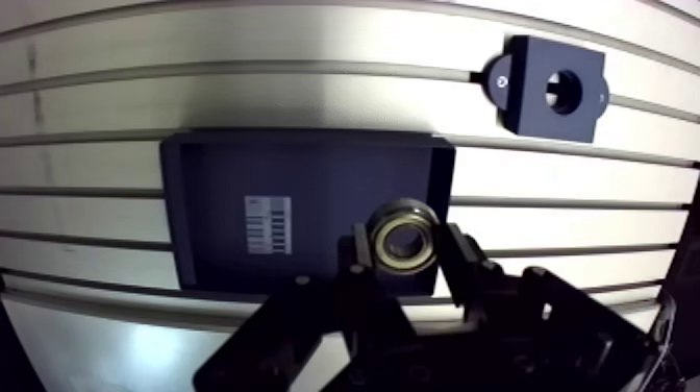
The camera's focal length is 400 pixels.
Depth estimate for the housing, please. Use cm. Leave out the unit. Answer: 25.8
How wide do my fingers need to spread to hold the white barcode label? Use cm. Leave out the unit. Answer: 3.6
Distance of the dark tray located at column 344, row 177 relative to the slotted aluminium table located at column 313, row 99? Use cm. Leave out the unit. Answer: 6.3
